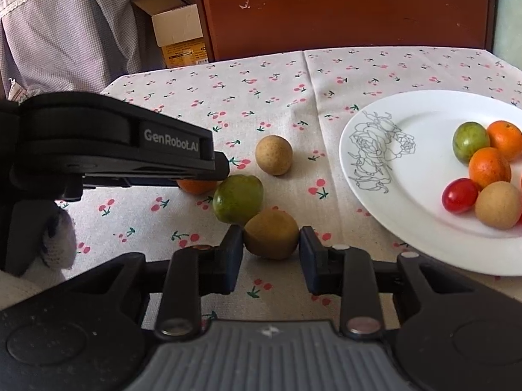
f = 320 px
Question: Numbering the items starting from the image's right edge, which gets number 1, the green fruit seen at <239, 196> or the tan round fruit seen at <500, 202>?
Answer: the tan round fruit

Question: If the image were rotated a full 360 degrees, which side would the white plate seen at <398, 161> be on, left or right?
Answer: right

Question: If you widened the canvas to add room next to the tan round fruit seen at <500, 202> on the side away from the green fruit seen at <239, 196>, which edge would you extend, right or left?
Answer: right

